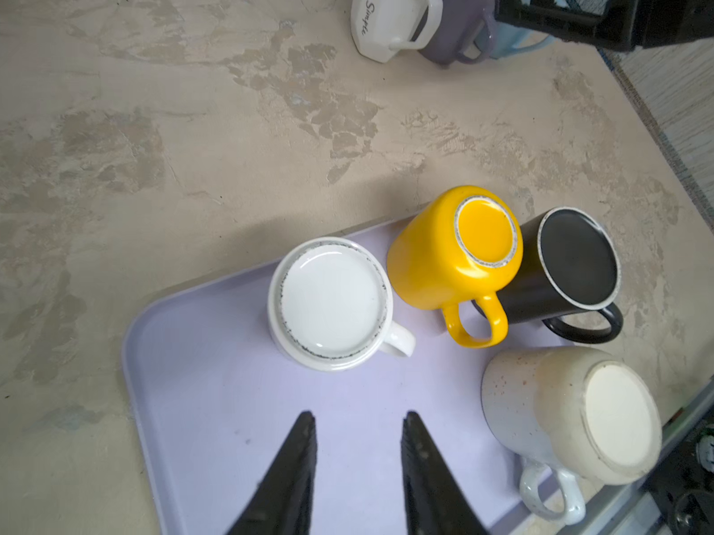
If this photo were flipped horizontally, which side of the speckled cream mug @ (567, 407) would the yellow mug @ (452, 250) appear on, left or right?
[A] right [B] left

[A]

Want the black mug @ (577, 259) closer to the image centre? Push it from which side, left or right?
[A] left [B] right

[B]

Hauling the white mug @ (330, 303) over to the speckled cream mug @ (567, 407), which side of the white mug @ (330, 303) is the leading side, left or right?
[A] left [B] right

[B]

